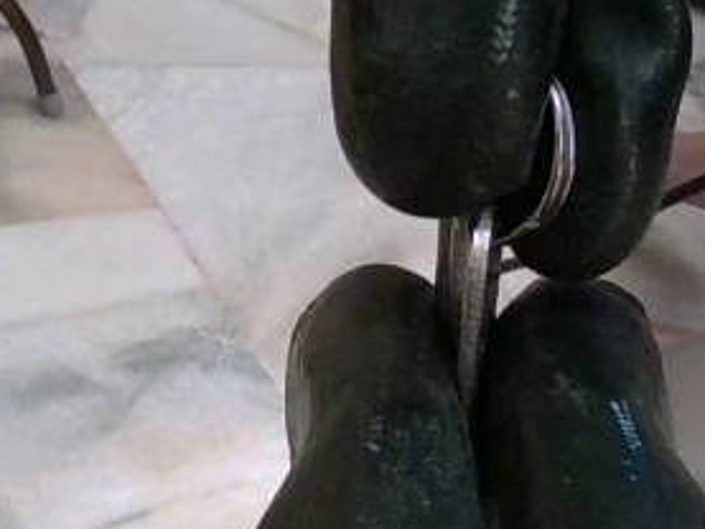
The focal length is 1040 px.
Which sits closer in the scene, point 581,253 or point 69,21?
point 581,253

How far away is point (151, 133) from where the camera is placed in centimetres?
120.5

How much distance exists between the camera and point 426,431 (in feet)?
0.25

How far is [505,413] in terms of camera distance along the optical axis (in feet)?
0.27

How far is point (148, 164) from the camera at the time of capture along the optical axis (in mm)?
1173

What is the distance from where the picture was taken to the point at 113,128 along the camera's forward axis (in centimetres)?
119.2

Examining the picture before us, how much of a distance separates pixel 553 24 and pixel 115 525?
2.929ft

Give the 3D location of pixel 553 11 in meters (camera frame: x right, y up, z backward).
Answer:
(0.015, 0.019, -0.077)

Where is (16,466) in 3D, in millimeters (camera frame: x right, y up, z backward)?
(-296, -178, -912)

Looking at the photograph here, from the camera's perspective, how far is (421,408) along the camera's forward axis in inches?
3.13

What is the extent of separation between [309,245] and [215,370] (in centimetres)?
20.5

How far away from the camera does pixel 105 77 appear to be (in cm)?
124.0

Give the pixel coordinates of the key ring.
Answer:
[561,174]

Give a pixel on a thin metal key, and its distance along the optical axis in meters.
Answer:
[464, 275], 0.086 meters

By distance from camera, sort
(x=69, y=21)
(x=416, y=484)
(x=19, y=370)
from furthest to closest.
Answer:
(x=69, y=21)
(x=19, y=370)
(x=416, y=484)

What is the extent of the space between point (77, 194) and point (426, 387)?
3.557 feet

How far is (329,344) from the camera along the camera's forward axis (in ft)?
0.30

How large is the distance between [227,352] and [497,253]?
977mm

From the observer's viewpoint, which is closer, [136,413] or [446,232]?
[446,232]
